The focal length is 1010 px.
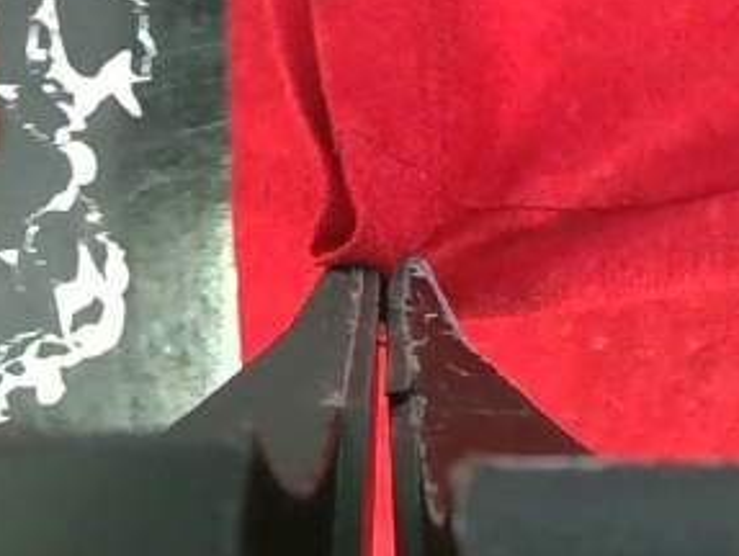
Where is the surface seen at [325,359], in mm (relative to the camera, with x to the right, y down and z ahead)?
(-4, 8, 103)

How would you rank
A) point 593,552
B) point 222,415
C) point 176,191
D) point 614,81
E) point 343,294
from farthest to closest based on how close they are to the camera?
point 176,191 → point 614,81 → point 343,294 → point 222,415 → point 593,552

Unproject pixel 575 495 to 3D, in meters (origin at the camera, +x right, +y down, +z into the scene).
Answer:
(0.007, 0.007, 0.034)

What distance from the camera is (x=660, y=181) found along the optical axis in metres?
0.197

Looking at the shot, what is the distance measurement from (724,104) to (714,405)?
0.063 meters

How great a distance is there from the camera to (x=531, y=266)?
19.7 cm

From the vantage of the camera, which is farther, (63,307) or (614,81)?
(63,307)

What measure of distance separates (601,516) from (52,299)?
22.2 cm

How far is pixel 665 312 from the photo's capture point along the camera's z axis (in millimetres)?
208

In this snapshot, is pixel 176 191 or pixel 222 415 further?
pixel 176 191

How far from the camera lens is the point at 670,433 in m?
0.212

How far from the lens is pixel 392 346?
110 mm

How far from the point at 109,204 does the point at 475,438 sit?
0.549 feet

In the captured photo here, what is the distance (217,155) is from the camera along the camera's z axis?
22.9 cm

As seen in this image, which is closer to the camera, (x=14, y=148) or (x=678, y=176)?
(x=678, y=176)

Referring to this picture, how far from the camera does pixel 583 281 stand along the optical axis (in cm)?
19.7

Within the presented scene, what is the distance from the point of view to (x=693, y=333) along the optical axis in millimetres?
209

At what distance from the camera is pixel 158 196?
23.2 cm

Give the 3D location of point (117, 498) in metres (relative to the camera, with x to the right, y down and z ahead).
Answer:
(-0.008, 0.007, 0.035)

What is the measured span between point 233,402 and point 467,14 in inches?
4.79

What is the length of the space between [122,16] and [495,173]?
0.094 m

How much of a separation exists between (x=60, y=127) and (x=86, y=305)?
42 mm

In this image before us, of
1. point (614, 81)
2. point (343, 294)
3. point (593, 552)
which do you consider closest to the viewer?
point (593, 552)
